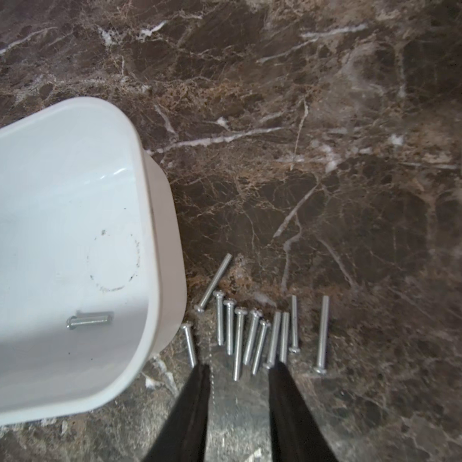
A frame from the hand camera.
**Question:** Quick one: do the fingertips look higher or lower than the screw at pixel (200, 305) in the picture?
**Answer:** lower

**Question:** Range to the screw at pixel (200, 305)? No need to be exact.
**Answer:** around 7 inches

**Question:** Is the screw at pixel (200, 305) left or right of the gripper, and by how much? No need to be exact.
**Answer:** 1 inch left

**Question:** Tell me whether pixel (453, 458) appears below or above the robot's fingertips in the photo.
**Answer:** below

